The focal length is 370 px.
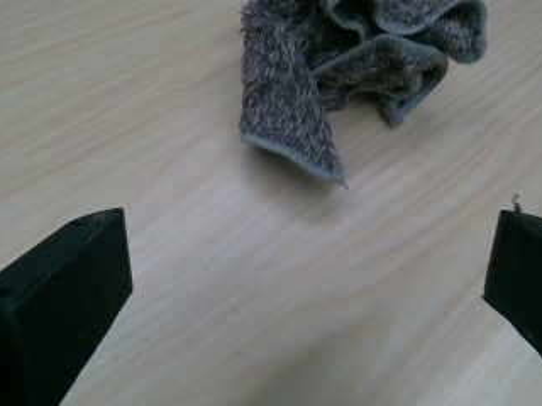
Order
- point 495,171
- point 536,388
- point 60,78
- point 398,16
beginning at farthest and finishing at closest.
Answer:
point 60,78 > point 495,171 > point 398,16 > point 536,388

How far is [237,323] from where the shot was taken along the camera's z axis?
161 mm

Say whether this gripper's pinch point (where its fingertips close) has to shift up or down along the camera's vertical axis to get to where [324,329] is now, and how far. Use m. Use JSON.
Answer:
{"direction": "down", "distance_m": 0.047}

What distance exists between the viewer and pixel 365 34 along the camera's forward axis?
0.174 meters

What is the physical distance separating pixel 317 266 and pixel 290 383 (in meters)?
0.052

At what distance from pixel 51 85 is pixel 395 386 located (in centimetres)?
26.1

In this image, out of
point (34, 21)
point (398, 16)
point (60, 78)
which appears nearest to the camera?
point (398, 16)

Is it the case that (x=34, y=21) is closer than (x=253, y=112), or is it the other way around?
(x=253, y=112)

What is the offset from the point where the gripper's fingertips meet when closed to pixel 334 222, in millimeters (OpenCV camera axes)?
(21, 2, 71)

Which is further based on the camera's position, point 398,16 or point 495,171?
point 495,171

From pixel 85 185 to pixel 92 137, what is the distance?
3.3cm

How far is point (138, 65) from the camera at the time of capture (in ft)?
0.806

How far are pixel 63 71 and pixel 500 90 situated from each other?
28.3 centimetres

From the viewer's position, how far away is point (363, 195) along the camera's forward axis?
192mm

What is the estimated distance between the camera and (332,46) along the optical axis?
18.8cm

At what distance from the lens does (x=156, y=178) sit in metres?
0.200

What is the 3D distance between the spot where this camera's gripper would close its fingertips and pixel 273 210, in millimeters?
76

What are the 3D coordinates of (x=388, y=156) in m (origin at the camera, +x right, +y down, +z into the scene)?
(0.065, -0.026, 0.204)

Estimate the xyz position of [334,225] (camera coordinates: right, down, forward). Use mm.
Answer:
(32, 11, 184)

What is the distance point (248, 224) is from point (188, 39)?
0.152 meters

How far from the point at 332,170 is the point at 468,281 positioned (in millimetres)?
81

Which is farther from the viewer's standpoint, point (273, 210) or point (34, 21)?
point (34, 21)

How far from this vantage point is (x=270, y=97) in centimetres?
18.3

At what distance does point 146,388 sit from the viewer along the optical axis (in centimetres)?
15.0

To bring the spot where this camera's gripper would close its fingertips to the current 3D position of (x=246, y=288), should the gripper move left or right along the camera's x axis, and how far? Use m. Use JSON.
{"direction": "left", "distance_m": 0.022}

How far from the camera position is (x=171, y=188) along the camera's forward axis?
7.75 inches

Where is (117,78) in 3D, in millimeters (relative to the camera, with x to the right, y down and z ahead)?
(-100, -81, 240)
